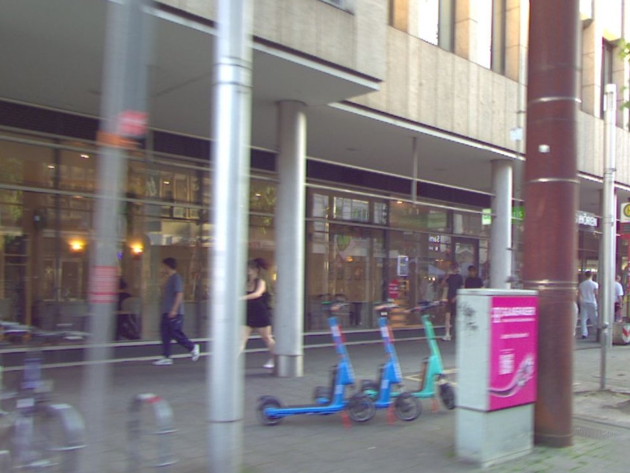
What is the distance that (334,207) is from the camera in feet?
54.7

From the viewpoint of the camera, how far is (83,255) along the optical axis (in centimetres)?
1549

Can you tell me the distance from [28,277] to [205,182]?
4.42 metres

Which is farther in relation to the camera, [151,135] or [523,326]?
[151,135]

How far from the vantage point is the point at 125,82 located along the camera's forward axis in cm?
282

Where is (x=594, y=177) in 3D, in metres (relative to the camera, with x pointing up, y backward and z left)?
(1.36, -15.38, -6.72)

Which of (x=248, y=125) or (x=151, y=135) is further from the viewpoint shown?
(x=151, y=135)

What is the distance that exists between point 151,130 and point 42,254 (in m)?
8.27

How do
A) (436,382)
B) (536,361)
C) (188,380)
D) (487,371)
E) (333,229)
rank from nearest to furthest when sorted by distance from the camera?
(487,371)
(536,361)
(436,382)
(188,380)
(333,229)

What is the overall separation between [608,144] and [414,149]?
6.31 metres

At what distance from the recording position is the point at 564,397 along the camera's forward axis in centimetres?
836

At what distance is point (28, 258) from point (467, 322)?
12.0 metres

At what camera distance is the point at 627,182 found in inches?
643

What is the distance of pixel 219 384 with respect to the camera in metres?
8.20

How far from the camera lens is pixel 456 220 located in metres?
20.0

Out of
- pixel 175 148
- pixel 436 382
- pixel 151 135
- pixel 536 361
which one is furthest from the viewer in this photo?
pixel 175 148

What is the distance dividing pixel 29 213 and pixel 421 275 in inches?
372

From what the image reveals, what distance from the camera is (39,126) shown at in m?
10.1

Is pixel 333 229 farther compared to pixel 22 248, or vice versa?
pixel 333 229

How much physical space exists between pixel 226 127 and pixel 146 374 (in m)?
5.18

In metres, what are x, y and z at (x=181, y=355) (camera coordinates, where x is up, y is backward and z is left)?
(-2.03, -11.43, 2.36)

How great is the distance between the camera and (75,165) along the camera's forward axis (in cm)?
1303

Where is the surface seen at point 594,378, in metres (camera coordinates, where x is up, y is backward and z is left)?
(-2.10, -9.62, -4.29)
